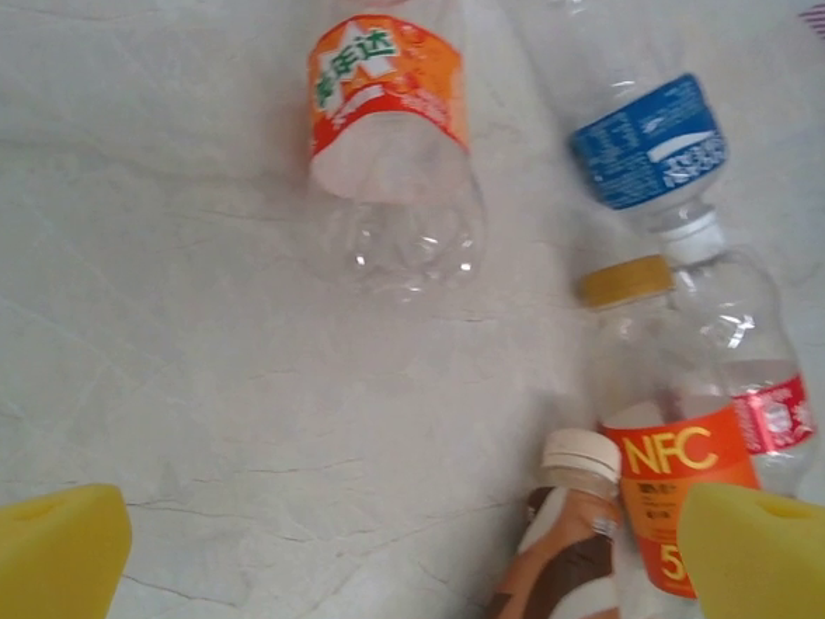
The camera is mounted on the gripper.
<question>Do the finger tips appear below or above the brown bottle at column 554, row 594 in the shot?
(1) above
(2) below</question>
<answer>1</answer>
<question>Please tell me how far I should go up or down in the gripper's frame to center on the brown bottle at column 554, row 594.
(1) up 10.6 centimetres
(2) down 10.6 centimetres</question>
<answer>2</answer>
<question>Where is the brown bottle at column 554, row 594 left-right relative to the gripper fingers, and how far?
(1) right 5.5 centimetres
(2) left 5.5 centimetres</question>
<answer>1</answer>
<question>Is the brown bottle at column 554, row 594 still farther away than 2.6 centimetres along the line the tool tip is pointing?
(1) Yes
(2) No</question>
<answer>1</answer>
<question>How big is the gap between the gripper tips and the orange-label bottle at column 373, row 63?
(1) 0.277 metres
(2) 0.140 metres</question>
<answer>2</answer>
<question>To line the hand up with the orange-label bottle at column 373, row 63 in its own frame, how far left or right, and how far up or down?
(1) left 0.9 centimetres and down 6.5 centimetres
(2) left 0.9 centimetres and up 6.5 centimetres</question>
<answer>2</answer>
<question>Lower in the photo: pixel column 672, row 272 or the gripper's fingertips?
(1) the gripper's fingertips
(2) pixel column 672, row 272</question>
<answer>1</answer>
